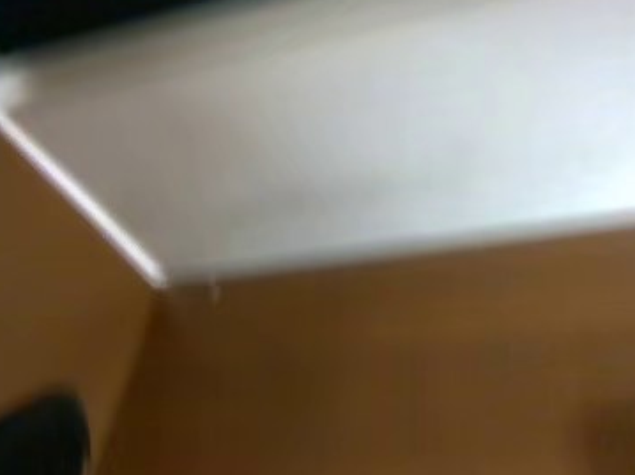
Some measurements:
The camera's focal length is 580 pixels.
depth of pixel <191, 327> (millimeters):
892
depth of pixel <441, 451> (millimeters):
633
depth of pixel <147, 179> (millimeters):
800
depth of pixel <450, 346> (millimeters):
707
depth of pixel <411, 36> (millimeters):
566
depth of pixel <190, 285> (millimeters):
950
